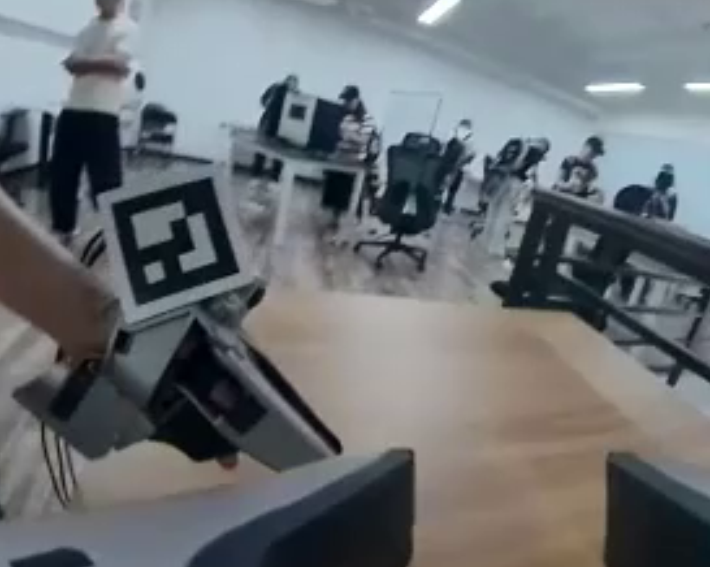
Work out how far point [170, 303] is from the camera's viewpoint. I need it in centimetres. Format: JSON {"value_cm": 19.3}
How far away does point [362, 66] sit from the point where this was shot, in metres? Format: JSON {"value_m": 5.693}
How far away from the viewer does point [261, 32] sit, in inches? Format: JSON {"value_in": 219.7}
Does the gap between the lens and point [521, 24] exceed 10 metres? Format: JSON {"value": false}
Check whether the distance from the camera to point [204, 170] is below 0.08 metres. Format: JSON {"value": false}
